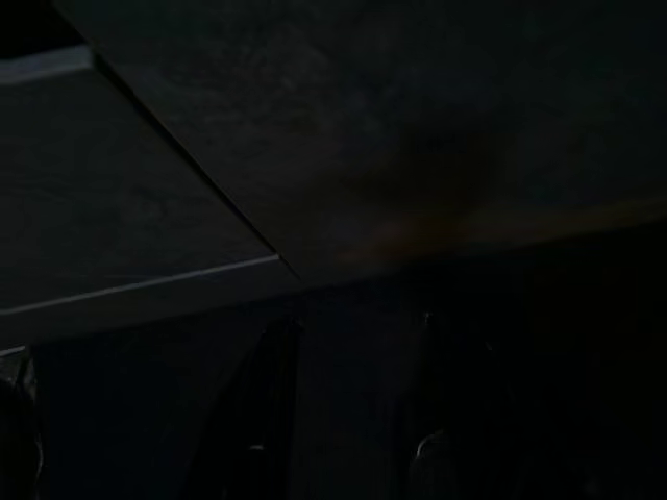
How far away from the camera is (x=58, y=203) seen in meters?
0.18

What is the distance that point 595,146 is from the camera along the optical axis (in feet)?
0.70

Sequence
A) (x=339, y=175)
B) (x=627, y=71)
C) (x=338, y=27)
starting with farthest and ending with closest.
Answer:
(x=339, y=175) > (x=627, y=71) > (x=338, y=27)

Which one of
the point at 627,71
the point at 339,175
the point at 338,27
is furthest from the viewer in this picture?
the point at 339,175

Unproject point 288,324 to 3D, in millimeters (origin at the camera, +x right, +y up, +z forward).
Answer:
(-12, -18, 103)

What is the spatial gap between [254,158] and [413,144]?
66 millimetres

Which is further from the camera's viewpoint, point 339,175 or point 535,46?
point 339,175

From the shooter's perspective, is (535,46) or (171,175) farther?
(171,175)

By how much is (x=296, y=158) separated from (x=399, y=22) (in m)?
0.07

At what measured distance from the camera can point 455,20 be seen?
0.12 m

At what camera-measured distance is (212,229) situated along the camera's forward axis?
24.3 cm

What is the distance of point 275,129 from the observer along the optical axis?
0.15 meters

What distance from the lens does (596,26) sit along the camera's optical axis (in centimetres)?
12.8

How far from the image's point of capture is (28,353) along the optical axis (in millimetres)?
676

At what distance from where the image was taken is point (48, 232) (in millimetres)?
207

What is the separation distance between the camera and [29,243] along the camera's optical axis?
0.710 ft

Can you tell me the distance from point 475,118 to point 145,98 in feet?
0.39

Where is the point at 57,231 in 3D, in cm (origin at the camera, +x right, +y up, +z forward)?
(-13.9, 0.9, 20.8)

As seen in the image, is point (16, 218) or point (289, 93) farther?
point (16, 218)

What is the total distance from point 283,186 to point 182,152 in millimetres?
53

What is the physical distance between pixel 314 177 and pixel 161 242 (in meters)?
0.11

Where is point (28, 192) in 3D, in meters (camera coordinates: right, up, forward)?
(-0.124, 0.023, 0.167)

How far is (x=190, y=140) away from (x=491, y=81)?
108 millimetres
